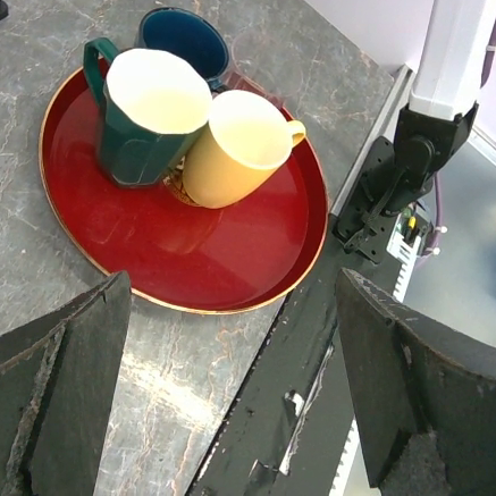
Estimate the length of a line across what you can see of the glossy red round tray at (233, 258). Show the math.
Actual size ≈ 28.2 cm
Edge pixels: (40, 162), (319, 249)
Size in the image = sqrt((319 - 40)^2 + (249 - 162)^2) = 292 px
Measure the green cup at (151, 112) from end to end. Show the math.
Actual size ≈ 10.7 cm
Edge pixels: (142, 49), (161, 178)
Size in the image = sqrt((161 - 142)^2 + (178 - 49)^2) = 130 px
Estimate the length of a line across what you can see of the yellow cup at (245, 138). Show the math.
Actual size ≈ 11.8 cm
Edge pixels: (201, 206), (269, 102)
Size in the image = sqrt((269 - 201)^2 + (206 - 102)^2) = 124 px
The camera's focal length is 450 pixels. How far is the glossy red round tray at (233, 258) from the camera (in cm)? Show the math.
Depth = focal length * actual size / size in the image = 450 * 28.2 / 292 = 43.5 cm
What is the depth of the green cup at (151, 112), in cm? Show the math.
Depth = focal length * actual size / size in the image = 450 * 10.7 / 130 = 37.0 cm
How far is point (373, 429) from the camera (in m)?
0.109
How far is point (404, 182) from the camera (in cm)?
50.2
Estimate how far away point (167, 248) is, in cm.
41.7
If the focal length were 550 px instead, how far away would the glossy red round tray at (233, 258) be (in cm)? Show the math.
Depth = focal length * actual size / size in the image = 550 * 28.2 / 292 = 53.1 cm
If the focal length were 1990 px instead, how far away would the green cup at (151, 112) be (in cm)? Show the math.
Depth = focal length * actual size / size in the image = 1990 * 10.7 / 130 = 163.8 cm
